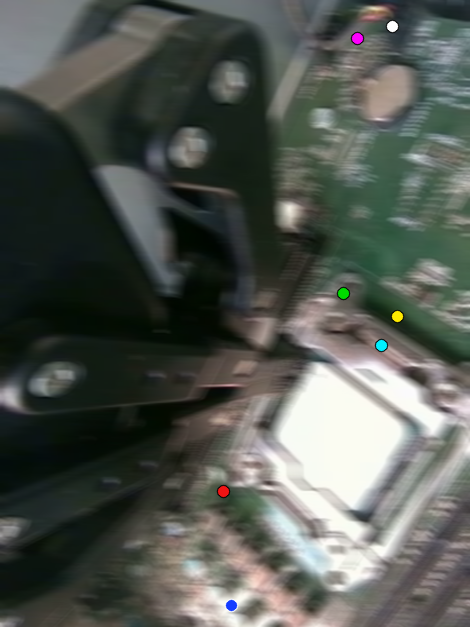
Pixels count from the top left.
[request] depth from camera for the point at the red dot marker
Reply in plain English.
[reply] Depth: 7.8 inches.
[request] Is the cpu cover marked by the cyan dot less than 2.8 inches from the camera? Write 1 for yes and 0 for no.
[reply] 0
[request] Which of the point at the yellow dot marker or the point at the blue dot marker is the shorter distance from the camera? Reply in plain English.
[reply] The point at the yellow dot marker is nearer the lens.
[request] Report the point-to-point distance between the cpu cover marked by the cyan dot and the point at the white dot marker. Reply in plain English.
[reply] roughly 4.3 inches
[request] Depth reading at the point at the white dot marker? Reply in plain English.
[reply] 6.2 inches, roughly.
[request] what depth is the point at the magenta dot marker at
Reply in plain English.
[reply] It's about 7.0 inches away.
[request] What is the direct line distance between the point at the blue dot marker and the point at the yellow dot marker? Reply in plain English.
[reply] My estimate is 5.5 inches.
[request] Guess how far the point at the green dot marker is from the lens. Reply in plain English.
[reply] That's 6.7 inches.
